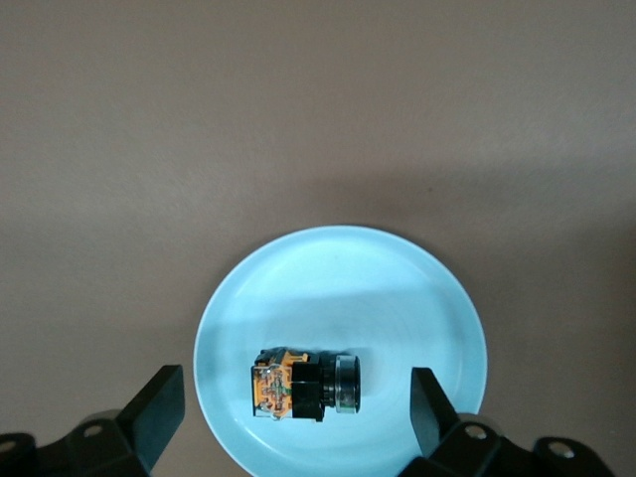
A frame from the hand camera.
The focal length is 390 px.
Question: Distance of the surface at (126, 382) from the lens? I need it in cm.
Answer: 26.7 centimeters.

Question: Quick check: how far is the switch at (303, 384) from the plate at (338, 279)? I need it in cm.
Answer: approx 6.8 centimeters

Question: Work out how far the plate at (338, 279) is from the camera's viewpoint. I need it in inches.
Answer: About 9.9 inches.

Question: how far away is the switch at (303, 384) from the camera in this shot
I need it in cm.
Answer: I'd say 23.2 centimeters.

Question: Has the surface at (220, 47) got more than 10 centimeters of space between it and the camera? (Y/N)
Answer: Y

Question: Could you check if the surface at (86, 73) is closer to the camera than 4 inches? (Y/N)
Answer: N

